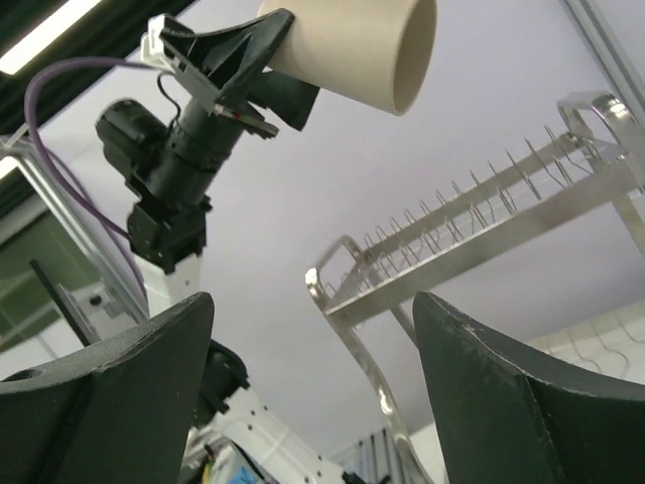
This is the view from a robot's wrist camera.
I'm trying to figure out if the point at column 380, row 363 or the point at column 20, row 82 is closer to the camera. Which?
The point at column 380, row 363.
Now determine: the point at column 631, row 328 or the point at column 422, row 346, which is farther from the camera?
The point at column 631, row 328.
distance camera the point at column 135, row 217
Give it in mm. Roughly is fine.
405 millimetres.
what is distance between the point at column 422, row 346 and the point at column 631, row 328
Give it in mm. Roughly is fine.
656 millimetres.
